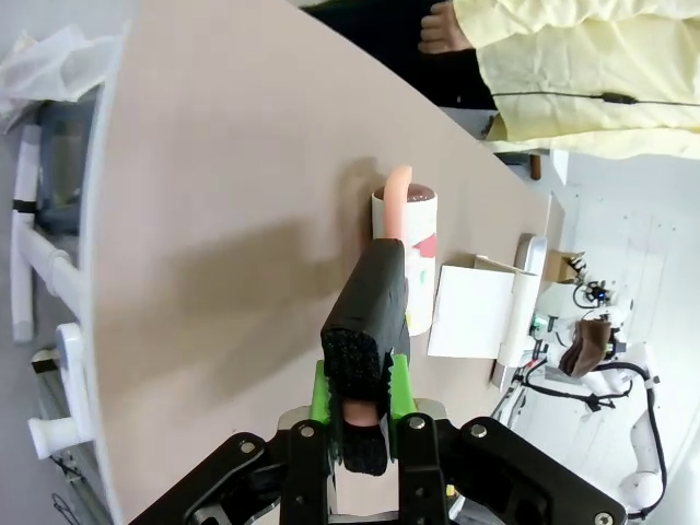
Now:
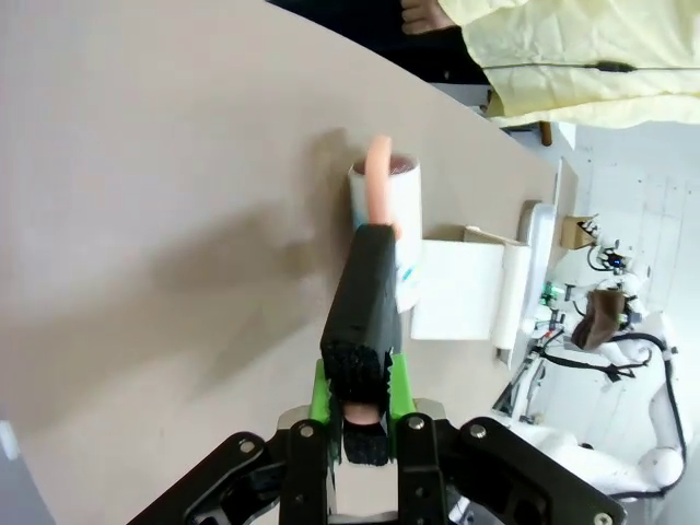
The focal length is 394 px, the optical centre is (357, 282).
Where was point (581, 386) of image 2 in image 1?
[560, 416]
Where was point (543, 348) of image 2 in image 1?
[525, 377]
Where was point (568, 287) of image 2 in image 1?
[551, 318]
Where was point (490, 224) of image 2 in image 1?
[495, 254]
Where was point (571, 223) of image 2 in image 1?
[557, 257]
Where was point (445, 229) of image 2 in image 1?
[460, 256]
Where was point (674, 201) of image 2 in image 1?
[659, 237]
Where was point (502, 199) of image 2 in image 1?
[504, 231]
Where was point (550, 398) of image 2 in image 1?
[528, 427]
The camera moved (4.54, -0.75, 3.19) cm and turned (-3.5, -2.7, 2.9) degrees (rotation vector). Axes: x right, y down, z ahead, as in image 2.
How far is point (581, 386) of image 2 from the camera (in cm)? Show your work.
In image 1: (560, 416)
Lens distortion: too large to triangulate
Depth by eye ≈ 370.2 cm
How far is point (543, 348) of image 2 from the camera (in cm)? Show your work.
In image 1: (525, 377)
Lens distortion: too large to triangulate
Depth by eye ≈ 234.4 cm
